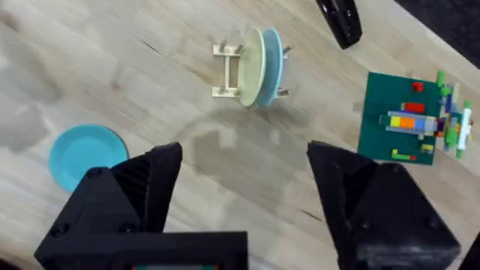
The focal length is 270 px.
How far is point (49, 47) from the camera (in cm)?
42.0
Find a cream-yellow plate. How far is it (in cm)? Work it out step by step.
Pixel: (252, 56)
Edges: (249, 106), (255, 28)
Apparent size = √((255 - 249)² + (106 - 28)²) = 78 px
Actual size ≈ 11.1 cm
Depth = focal length × actual size / apparent size = 270 × 11.1 / 78 = 38.4 cm
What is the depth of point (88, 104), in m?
0.434
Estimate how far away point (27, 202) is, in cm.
42.9
